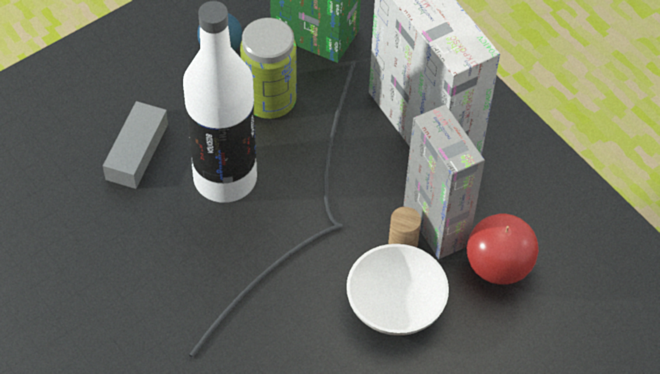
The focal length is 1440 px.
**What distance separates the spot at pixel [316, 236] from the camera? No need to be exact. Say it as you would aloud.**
Six feet

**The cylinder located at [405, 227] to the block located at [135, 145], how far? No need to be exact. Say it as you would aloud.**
One foot

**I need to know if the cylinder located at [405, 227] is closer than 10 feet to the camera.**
Yep

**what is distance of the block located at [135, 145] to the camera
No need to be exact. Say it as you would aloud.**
Six feet

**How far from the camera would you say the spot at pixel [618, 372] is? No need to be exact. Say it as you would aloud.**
Five feet

